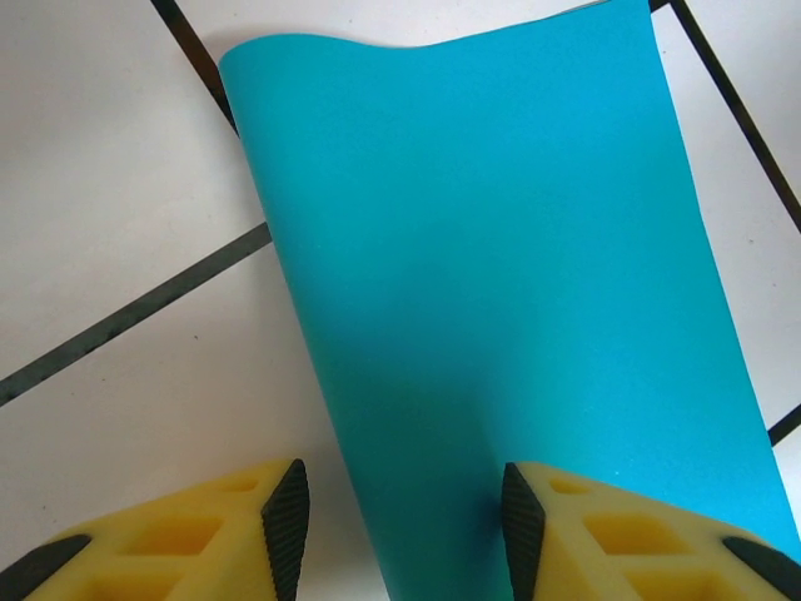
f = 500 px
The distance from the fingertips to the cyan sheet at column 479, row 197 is 59 mm.
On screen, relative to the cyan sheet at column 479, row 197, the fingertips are lower.
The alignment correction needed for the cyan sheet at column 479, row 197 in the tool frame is 15 mm right and 47 mm up.
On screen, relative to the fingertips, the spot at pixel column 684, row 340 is higher.
